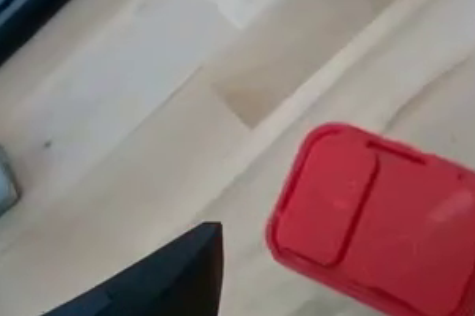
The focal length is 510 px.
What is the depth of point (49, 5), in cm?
30.0
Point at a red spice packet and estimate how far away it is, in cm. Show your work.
Pixel: (387, 226)
Edges: (358, 300), (421, 150)
Span in the image = sqrt((421 - 358)**2 + (300 - 150)**2) = 163 px
Real span ~ 4.7 cm
Depth = focal length * real span / span in the image = 510 * 4.7 / 163 = 14.7 cm
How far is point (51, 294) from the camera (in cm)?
26.6
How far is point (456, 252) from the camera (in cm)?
14.3
